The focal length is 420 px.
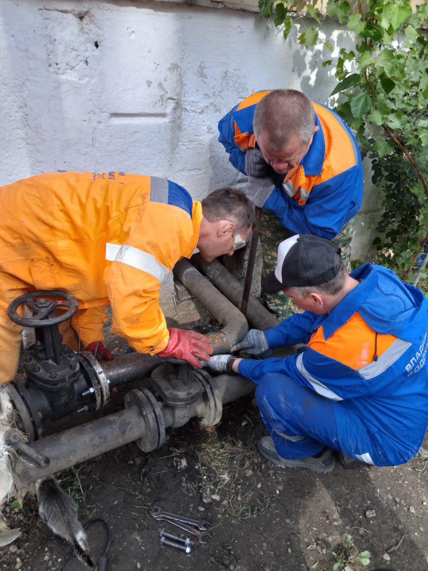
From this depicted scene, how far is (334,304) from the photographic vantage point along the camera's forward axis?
78.2 inches

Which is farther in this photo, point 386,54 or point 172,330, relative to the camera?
point 386,54

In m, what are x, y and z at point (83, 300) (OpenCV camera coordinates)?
(-0.66, 0.08, 2.12)

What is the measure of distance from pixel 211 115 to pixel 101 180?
1.31 metres

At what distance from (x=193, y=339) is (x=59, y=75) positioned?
61.6 inches

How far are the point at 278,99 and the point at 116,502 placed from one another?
2.30 metres

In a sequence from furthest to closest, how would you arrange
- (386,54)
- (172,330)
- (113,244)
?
1. (386,54)
2. (172,330)
3. (113,244)

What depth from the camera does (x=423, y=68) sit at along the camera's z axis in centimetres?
328

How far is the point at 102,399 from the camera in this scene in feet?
7.17

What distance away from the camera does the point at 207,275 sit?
352 centimetres

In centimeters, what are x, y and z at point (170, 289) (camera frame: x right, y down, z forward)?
(-35, 3, 338)

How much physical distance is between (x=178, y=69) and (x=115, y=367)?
6.05 ft

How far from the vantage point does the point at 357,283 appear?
79.3 inches

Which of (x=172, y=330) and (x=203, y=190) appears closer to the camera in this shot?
(x=172, y=330)

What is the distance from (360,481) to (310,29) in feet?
9.65

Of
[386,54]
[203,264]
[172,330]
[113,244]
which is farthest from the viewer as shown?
[203,264]

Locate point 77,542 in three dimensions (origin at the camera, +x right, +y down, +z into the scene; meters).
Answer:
(-0.62, 1.17, 1.89)

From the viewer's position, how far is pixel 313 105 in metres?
2.65

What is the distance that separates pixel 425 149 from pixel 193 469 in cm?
307

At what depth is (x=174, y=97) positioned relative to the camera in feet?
8.73

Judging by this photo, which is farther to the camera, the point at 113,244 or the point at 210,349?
the point at 210,349

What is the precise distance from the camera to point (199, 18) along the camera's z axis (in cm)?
253

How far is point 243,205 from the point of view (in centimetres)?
208
